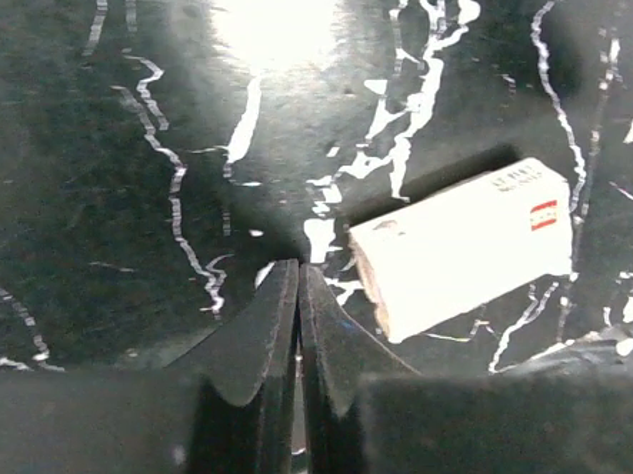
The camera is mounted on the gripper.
* **further back: the spot at pixel 619,93 or the spot at pixel 262,184:** The spot at pixel 619,93.
* **camera depth of the spot at pixel 583,269:** 19 cm.
* **Euclidean the spot at pixel 620,136–the spot at pixel 232,17:** 12 cm.
